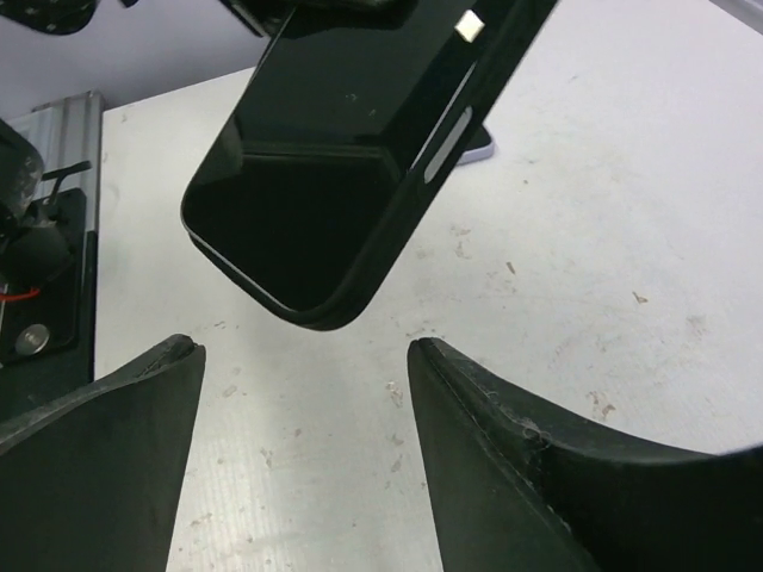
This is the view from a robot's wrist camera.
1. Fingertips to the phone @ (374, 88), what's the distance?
72 mm
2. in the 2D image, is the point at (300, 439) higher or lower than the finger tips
lower
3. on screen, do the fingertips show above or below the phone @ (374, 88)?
below
